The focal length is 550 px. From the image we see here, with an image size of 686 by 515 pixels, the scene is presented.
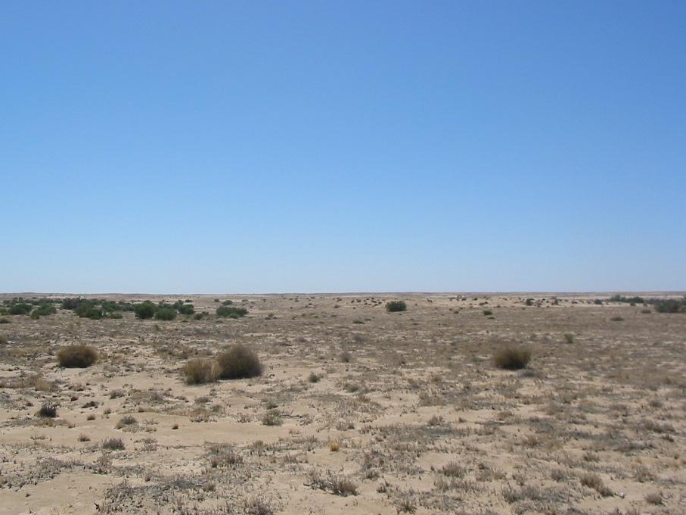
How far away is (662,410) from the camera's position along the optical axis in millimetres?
15380

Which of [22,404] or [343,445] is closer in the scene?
[343,445]

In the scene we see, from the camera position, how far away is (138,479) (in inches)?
379

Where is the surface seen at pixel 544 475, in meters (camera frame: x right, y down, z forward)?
(3.64, 3.94, 10.04)

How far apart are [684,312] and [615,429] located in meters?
57.8

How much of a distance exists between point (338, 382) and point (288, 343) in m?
13.4

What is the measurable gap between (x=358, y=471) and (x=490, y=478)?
2.36m

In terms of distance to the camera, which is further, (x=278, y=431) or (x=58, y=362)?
(x=58, y=362)

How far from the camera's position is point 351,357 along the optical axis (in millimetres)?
27879

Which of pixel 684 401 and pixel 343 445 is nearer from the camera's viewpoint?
pixel 343 445

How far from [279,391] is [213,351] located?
10.9 meters

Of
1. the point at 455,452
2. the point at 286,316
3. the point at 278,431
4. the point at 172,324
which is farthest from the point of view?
the point at 286,316

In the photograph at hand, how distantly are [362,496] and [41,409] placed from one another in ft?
35.6

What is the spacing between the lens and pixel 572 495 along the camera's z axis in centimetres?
898

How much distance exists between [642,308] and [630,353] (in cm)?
5237

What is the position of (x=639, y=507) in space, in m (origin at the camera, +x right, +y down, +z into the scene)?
(4.52, 3.81, 8.51)

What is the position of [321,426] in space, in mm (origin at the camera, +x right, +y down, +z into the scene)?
(-568, 4348, 14080)

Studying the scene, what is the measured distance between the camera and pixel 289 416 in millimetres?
15538

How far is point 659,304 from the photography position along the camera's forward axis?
3012 inches

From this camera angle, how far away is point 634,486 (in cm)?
950

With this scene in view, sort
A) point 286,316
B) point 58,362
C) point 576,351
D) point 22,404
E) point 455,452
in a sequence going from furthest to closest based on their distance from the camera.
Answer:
1. point 286,316
2. point 576,351
3. point 58,362
4. point 22,404
5. point 455,452

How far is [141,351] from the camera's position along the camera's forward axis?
29.4 meters

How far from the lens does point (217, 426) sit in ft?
47.0
